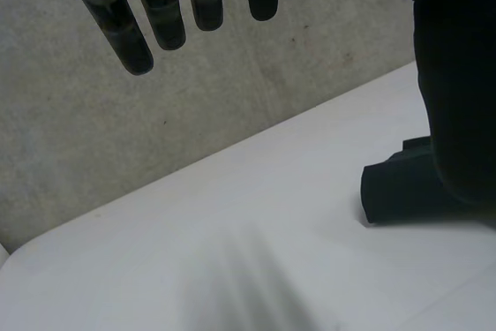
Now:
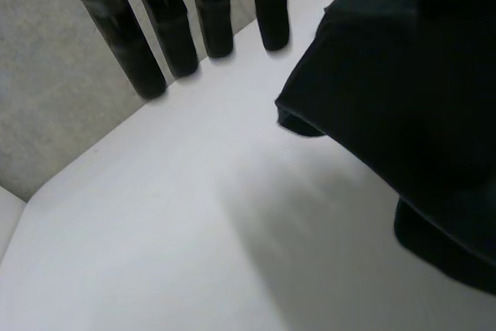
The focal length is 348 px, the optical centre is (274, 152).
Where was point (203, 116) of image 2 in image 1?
[217, 207]
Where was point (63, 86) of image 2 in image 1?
[87, 148]
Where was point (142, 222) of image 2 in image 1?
[142, 307]
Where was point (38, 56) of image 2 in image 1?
[74, 118]
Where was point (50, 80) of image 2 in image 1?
[77, 141]
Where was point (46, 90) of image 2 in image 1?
[70, 149]
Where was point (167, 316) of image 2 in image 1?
out of view
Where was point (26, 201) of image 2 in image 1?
[9, 253]
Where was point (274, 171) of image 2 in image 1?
[286, 283]
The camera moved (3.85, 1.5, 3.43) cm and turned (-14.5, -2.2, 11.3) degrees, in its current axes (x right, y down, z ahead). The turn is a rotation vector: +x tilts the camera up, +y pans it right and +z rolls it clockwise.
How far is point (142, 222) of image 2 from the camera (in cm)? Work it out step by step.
In image 1: (142, 307)
Lens distortion: small
Without the rotation = (142, 307) rotated by (14.5, 2.2, -11.3) degrees = (189, 229)
Disparity in x = 189 - 142 = 47 px
Pixels from centre = 189 - 274 = -85 px
Depth = (focal length * move right - pixels from centre * move ahead) / disparity = (348 * 3.85 - (-85) * 3.43) / 47 = (1339.8 - (-291.55)) / 47 = 1631.35 / 47 = 34.7 cm
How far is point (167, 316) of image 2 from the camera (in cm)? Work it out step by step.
In image 1: out of view, so can't triangulate
Depth by eye: about 24.2 cm
